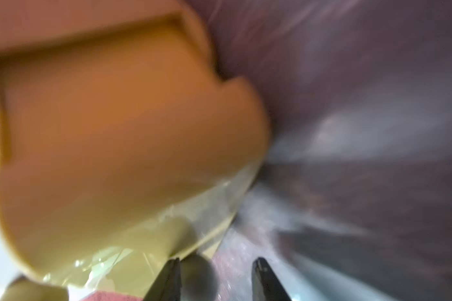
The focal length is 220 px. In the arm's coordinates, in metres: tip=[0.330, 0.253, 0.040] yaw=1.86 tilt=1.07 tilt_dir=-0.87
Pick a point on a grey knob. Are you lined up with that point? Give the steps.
Grey knob: pixel (198, 285)
Going straight down, the gripper lands at: (214, 272)
Offset right in the picture ≈ 0.000 m
Offset up in the picture ≈ -0.004 m
Picture right, in the arm's axes = (cos(yaw), sin(yaw)) = (cos(1.86), sin(1.86)) = (-0.285, 0.958)
Picture up, in the arm's axes = (-sin(yaw), cos(yaw)) = (-0.958, -0.285)
Move = offset right × picture right + offset up × picture up = 0.000 × (-0.285, 0.958) + (-0.004) × (-0.958, -0.285) = (0.004, 0.001) m
Goal = tip + move = (0.330, 0.253) + (0.004, 0.001) = (0.334, 0.254) m
Length of the move = √(0.004² + 0.001²) = 0.004 m
Lined up (within 0.02 m)? 0.004 < 0.02, so yes
